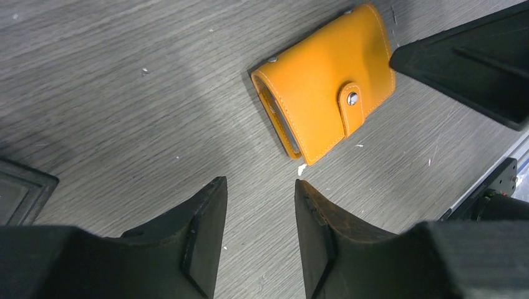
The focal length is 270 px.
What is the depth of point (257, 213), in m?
0.204
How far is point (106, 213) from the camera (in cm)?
15.2
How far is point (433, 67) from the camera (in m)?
0.163
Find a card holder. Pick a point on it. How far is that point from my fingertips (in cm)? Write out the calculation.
Where the fingertips would meet: pixel (258, 183), depth: about 14.9 cm
Card holder: pixel (322, 85), depth: about 18.0 cm
Ahead = object depth - fingertip depth = 18.0 - 14.9 = 3.1 cm
Right of the fingertips: about 4.2 cm
Down from the fingertips: about -6.1 cm
Distance = sqrt(ahead^2 + right^2 + down^2) = sqrt(3.1^2 + 4.2^2 + (-6.1)^2) = 8.0 cm
